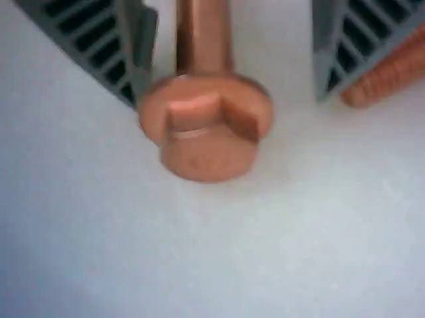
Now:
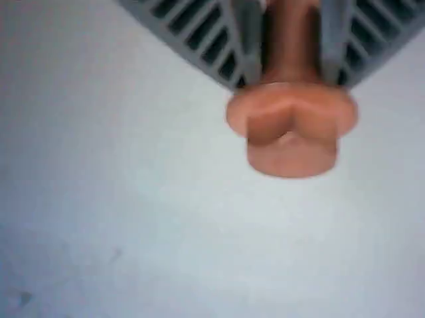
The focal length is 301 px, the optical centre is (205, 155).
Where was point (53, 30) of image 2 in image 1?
out of view
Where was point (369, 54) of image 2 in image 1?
on the gripper
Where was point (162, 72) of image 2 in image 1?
out of view
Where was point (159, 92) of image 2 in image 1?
out of view
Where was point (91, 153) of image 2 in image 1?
out of view
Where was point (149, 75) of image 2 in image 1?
out of view
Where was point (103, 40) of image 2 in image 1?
out of view
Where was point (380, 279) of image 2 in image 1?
out of view
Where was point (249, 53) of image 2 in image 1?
moved
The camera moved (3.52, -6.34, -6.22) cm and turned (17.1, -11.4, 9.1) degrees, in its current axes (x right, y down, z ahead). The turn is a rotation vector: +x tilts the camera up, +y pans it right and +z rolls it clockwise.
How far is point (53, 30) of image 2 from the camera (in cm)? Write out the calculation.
In image 1: out of view, so can't triangulate
Estimated depth ≈ 13.6 cm
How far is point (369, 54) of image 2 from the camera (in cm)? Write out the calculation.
In image 1: it moves with the camera, so can't triangulate
Estimated depth ≈ 6.8 cm
